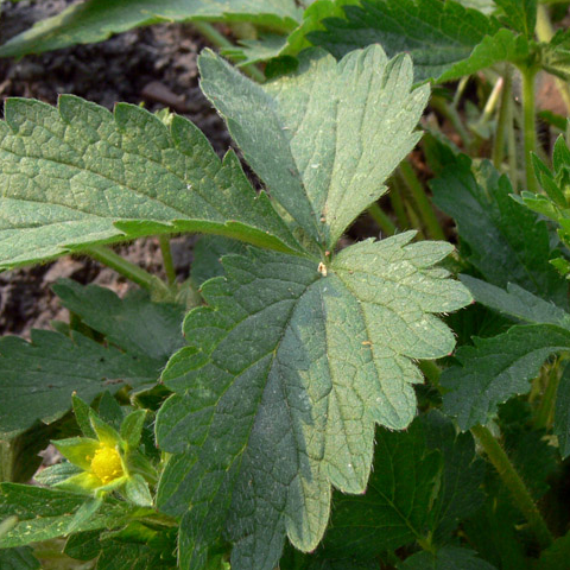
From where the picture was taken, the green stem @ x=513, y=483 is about 17.2 cm away.
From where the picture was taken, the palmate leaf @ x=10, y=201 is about 16.1 cm away.
